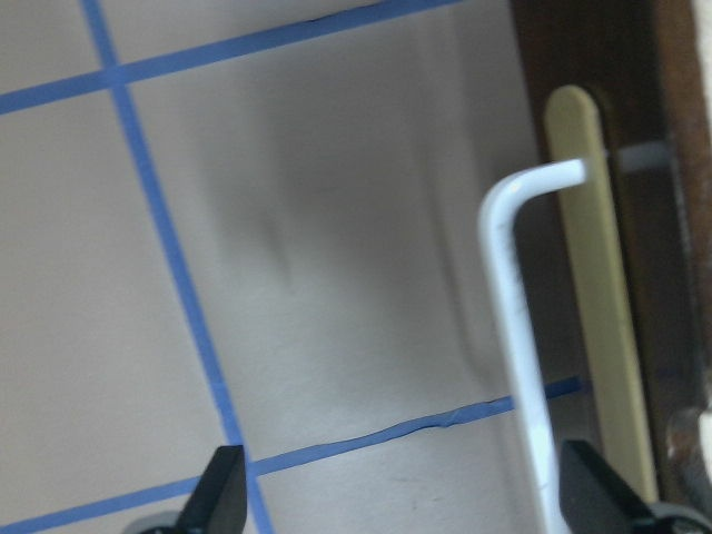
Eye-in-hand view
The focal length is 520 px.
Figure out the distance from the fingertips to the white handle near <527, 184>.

0.09 m

